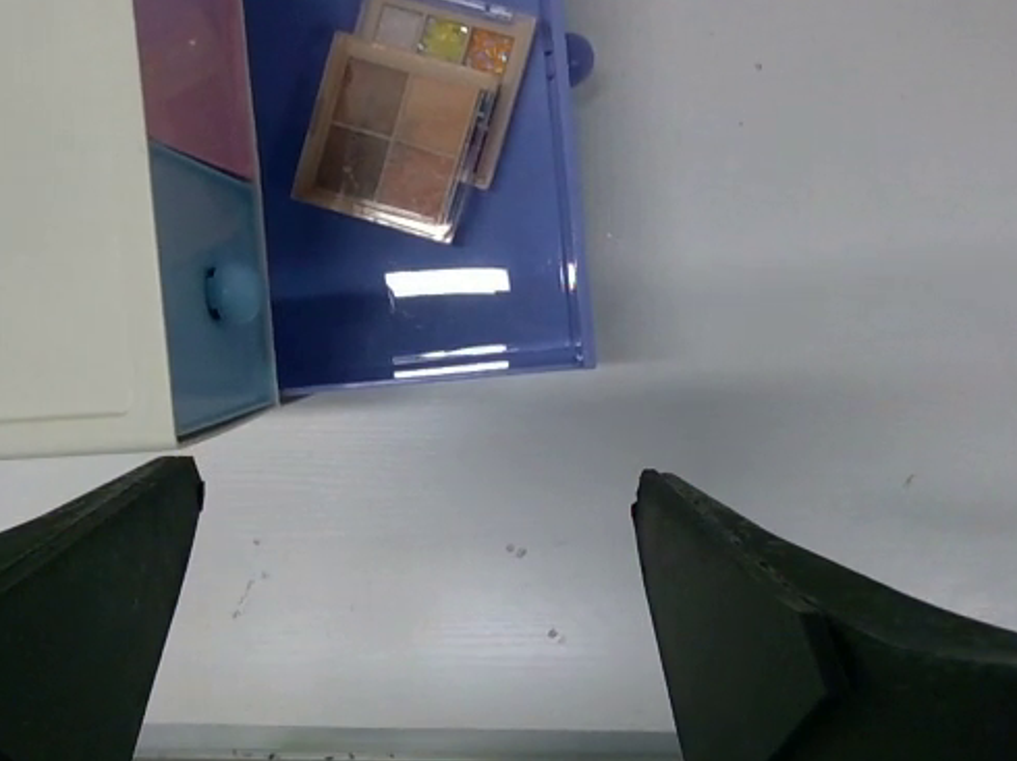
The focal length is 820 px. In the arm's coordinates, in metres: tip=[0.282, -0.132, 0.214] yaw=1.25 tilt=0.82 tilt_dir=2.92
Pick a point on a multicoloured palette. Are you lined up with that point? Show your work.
Multicoloured palette: at (428, 21)
Where the gripper would land if lowered straight down: (482, 400)
Gap right in the picture ≈ -0.023 m
Gap up in the picture ≈ 0.155 m
Picture right, in the arm's axes = (cos(yaw), sin(yaw)) = (cos(1.25), sin(1.25)) = (0.315, 0.949)
Picture up, in the arm's axes = (-sin(yaw), cos(yaw)) = (-0.949, 0.315)
Move = gap right · picture right + gap up · picture up = -0.023 · (0.315, 0.949) + 0.155 · (-0.949, 0.315) = (-0.154, 0.027) m
New position = tip + move = (0.282, -0.132) + (-0.154, 0.027) = (0.128, -0.105) m
Length of the move = √((-0.154)² + 0.027²) = 0.156 m
Lined up (within 0.02 m)? 0.156 ≥ 0.02, so no
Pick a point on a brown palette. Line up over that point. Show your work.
Brown palette: at (399, 119)
Where the gripper would land if lowered straight down: (482, 400)
Gap right in the picture ≈ -0.033 m
Gap up in the picture ≈ 0.112 m
Picture right, in the arm's axes = (cos(yaw), sin(yaw)) = (cos(1.25), sin(1.25)) = (0.315, 0.949)
Picture up, in the arm's axes = (-sin(yaw), cos(yaw)) = (-0.949, 0.315)
Move = gap right · picture right + gap up · picture up = -0.033 · (0.315, 0.949) + 0.112 · (-0.949, 0.315) = (-0.117, 0.004) m
New position = tip + move = (0.282, -0.132) + (-0.117, 0.004) = (0.165, -0.128) m
Length of the move = √((-0.117)² + 0.004²) = 0.117 m
Lined up before the move (within 0.02 m)? 0.117 ≥ 0.02, so no
